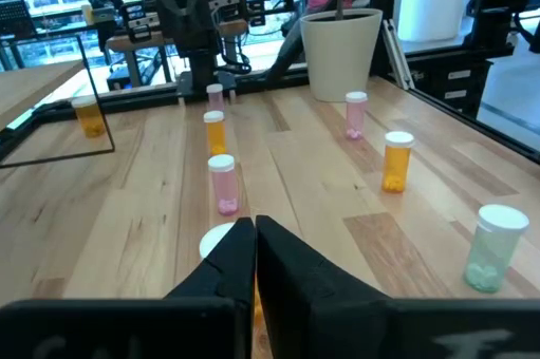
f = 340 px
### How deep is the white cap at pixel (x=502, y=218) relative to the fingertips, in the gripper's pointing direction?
The forward offset of the white cap at pixel (x=502, y=218) from the gripper's fingertips along the approach axis is 10.4 cm.

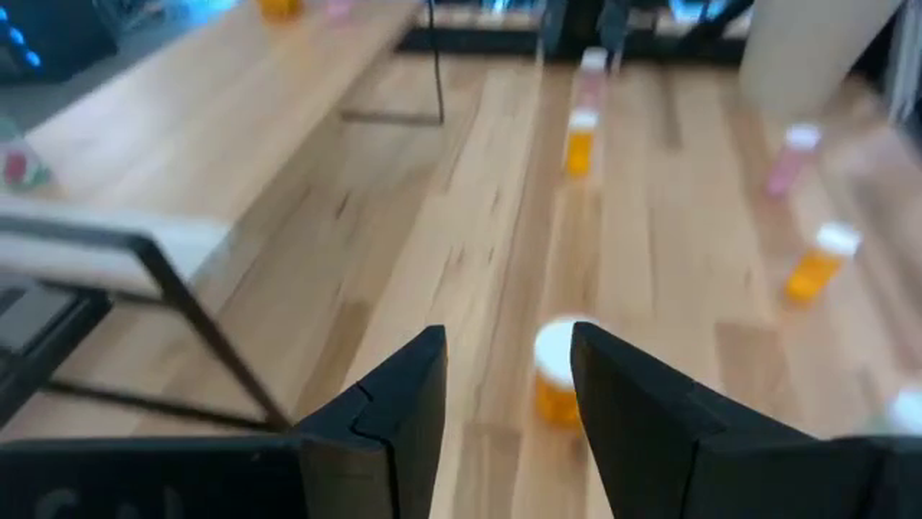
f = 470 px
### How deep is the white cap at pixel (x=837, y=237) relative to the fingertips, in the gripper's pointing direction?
The forward offset of the white cap at pixel (x=837, y=237) from the gripper's fingertips along the approach axis is 22.1 cm.

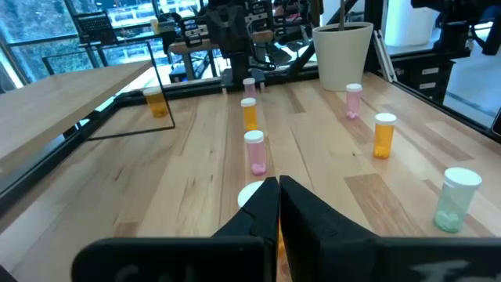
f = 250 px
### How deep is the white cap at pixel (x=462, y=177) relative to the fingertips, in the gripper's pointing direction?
The forward offset of the white cap at pixel (x=462, y=177) from the gripper's fingertips along the approach axis is 10.4 cm.

